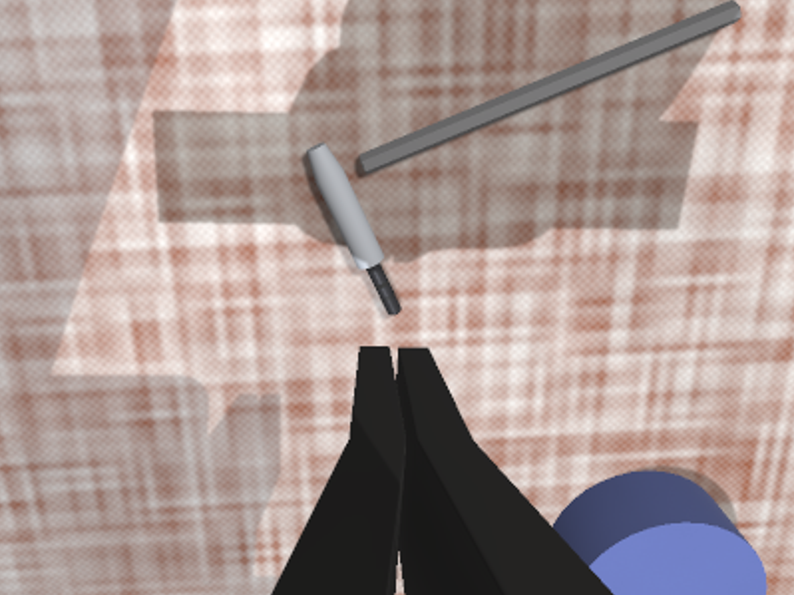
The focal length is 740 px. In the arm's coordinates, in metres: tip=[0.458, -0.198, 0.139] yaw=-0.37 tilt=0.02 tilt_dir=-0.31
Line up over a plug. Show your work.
Plug: at (351, 221)
Spot straight below the gripper: (359, 259)
Gap right in the image ≈ -0.002 m
Gap up in the image ≈ 0.009 m
Image right, in the arm's axes = (cos(yaw), sin(yaw)) = (cos(-0.37), sin(-0.37)) = (0.932, -0.362)
Image up, in the arm's axes = (-sin(yaw), cos(yaw)) = (0.362, 0.932)
Move = gap right · image right + gap up · image up = -0.002 · (0.932, -0.362) + 0.009 · (0.362, 0.932) = (0.001, 0.009) m
Goal = tip + move = (0.458, -0.198) + (0.001, 0.009) = (0.459, -0.189) m
Distance to move = √(0.001² + 0.009²) = 0.009 m
Lined up before moving (within 0.02 m)? 0.009 < 0.02, so yes
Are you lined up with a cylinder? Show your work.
Cylinder: at (667, 552)
Spot straight below the gripper: (359, 259)
Gap right in the image ≈ 0.076 m
Gap up in the image ≈ -0.068 m
Image right, in the arm's axes = (cos(yaw), sin(yaw)) = (cos(-0.37), sin(-0.37)) = (0.932, -0.362)
Image up, in the arm's axes = (-sin(yaw), cos(yaw)) = (0.362, 0.932)
Move = gap right · image right + gap up · image up = 0.076 · (0.932, -0.362) + (-0.068) · (0.362, 0.932) = (0.046, -0.091) m
Goal = tip + move = (0.458, -0.198) + (0.046, -0.091) = (0.504, -0.289) m
Distance to move = √(0.046² + (-0.091)²) = 0.102 m
Lined up (within 0.02 m)? 0.102 ≥ 0.02, so no
